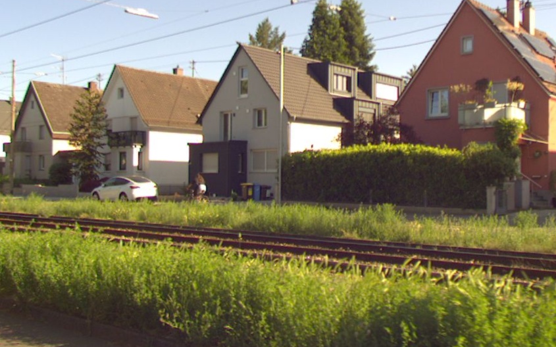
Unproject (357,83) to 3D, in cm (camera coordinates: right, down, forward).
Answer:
(623, -684, 5056)

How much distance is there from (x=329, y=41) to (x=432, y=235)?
162 ft

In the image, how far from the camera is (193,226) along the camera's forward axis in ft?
64.2

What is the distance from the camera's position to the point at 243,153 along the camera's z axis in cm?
4291

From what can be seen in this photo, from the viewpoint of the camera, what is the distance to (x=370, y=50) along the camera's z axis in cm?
6442

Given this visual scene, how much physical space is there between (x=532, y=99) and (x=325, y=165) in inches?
399

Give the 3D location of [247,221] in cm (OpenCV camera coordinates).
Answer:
(-82, 130, 1832)

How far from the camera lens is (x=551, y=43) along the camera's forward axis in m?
38.6

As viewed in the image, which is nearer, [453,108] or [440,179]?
[440,179]

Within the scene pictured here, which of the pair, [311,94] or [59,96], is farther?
[59,96]

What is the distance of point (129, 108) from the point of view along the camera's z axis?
5284cm

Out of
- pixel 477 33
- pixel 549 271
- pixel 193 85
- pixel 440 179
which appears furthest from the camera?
pixel 193 85

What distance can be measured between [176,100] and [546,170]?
33.7 metres

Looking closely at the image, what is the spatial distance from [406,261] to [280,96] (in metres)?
23.4

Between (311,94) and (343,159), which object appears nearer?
(343,159)

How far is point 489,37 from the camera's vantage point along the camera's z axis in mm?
31636

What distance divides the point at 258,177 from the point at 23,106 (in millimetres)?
33345

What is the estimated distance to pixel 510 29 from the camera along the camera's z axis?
113ft

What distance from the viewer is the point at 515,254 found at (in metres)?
12.5

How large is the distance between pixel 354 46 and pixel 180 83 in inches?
683

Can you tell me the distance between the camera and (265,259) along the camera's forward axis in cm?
1183

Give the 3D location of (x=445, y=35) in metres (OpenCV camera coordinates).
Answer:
(8.60, -6.94, 33.29)

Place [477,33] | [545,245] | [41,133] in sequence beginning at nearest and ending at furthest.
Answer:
[545,245] < [477,33] < [41,133]
